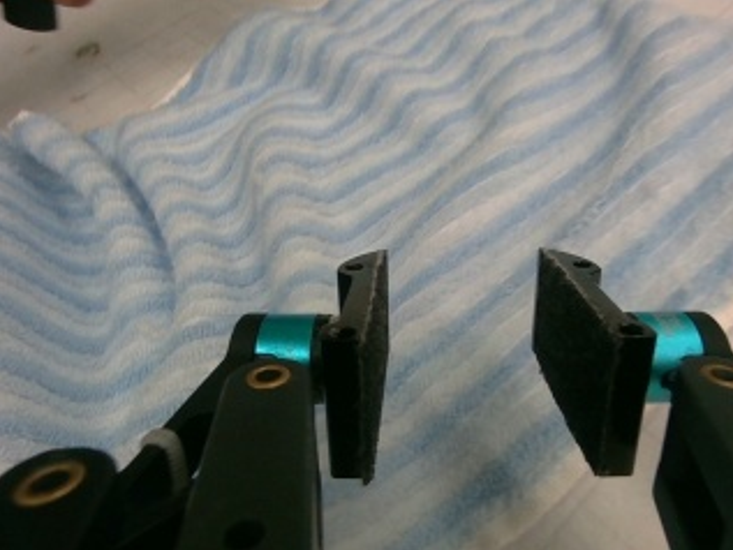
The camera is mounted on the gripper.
* **nearer item, point (190, 114) vs point (699, 114):** point (699, 114)
* **which farther point (440, 324) or point (431, 24):** point (431, 24)
* **point (431, 24) → point (190, 114) length:** 125 millimeters
* **point (593, 338) depth (from camera):** 76 millimeters
* **viewer distance to point (114, 225):** 213 millimeters
* **point (653, 216) z-depth:** 149 millimeters
* **point-to-point distance point (440, 324)–point (114, 225):** 144 millimeters
